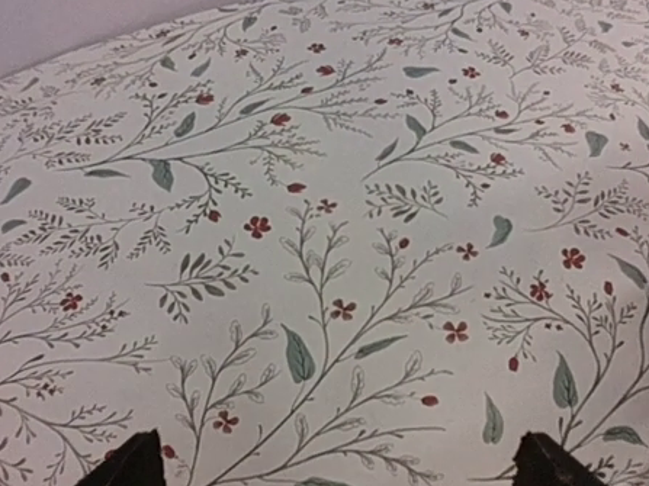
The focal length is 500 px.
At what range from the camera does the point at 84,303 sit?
0.912 feet

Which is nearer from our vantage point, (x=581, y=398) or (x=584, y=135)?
(x=581, y=398)

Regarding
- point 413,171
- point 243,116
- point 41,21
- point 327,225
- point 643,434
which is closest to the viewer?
point 643,434

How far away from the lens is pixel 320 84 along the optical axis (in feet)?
1.295

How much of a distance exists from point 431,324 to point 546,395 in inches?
2.87

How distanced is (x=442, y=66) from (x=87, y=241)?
0.320 m

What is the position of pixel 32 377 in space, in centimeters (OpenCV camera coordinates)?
(-17.0, 8.1, 24.8)

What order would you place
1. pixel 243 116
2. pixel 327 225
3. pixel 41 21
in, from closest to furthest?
pixel 327 225 → pixel 243 116 → pixel 41 21

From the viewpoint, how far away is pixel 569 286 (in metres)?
0.268

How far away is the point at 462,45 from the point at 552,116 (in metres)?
0.120

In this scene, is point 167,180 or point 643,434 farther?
point 167,180

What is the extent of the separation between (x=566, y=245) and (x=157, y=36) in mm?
433

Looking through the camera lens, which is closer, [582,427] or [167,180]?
[582,427]

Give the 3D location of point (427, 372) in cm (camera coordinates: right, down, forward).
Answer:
(5.2, 6.6, 24.4)

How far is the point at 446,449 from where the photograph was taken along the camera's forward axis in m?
0.219

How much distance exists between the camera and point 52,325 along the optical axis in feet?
0.884

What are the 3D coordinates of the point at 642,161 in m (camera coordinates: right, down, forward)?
(0.247, -0.060, 0.326)

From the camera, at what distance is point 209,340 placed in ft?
0.859

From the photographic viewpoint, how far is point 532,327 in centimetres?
25.5

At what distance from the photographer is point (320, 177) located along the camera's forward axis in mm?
330

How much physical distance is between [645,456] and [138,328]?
284 mm

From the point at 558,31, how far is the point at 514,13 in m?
0.053

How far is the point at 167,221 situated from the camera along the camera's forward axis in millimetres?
314
